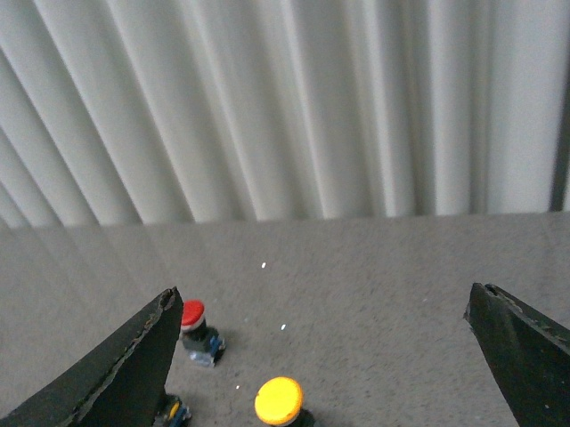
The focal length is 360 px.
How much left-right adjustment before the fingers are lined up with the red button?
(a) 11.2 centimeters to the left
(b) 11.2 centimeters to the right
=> a
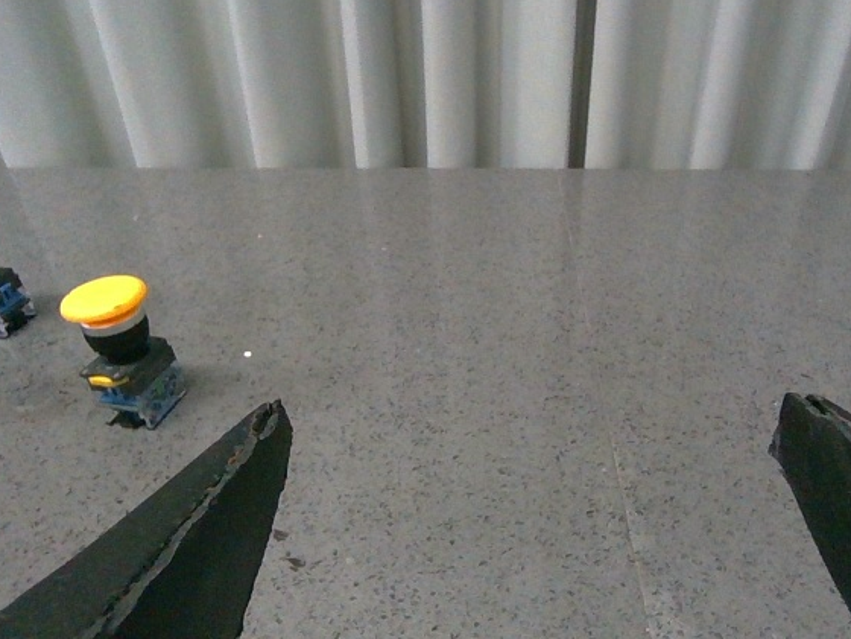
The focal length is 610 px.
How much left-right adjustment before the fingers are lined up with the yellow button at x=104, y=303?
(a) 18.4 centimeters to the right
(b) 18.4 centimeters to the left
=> b
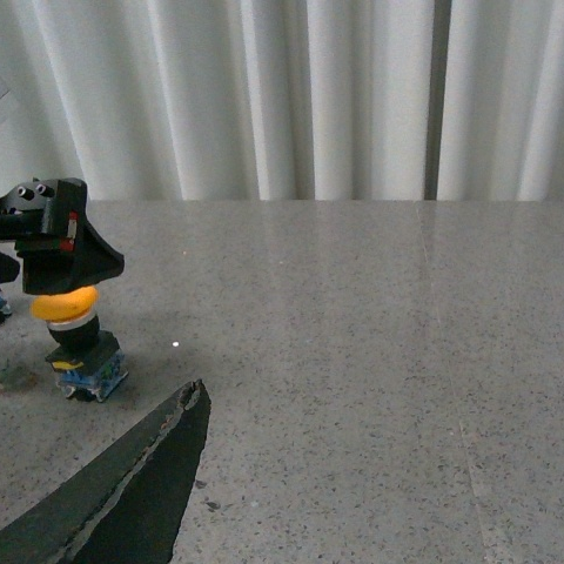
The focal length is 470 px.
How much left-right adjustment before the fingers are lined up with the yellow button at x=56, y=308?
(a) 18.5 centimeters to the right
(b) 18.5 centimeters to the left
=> b
